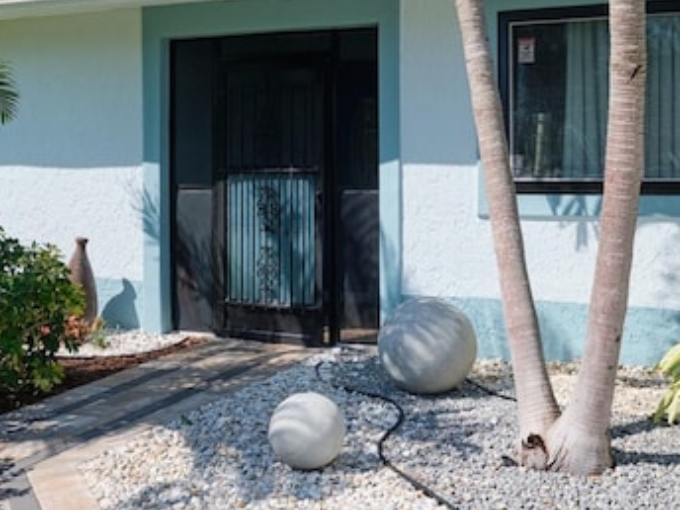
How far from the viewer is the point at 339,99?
7875mm

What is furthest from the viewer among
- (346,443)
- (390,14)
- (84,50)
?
(84,50)

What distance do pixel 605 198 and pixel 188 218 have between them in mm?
5199

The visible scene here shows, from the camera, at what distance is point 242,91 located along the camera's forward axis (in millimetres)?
8241

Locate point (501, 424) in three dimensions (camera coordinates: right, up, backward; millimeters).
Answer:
(970, -1012, -5242)

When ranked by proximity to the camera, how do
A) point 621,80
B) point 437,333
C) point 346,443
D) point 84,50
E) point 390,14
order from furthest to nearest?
point 84,50, point 390,14, point 437,333, point 346,443, point 621,80

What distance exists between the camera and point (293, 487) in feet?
14.4

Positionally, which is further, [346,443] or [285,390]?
[285,390]

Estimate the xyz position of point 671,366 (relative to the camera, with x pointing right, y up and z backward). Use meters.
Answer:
(2.03, -0.68, -5.29)

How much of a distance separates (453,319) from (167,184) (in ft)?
12.2

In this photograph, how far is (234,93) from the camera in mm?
8278

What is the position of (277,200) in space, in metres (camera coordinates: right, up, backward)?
(-0.57, 0.51, -8.12)

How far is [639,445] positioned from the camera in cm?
476

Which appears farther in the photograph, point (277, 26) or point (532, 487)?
point (277, 26)

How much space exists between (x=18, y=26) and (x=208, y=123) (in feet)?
7.38

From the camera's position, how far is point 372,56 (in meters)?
7.80

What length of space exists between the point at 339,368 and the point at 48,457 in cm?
243

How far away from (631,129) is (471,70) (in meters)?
0.95

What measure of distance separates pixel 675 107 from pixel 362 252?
2962 mm

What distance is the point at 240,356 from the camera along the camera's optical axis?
7626 mm

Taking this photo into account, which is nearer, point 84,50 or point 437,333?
point 437,333

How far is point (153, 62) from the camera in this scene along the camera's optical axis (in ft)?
27.3

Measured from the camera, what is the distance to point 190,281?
8.72 m
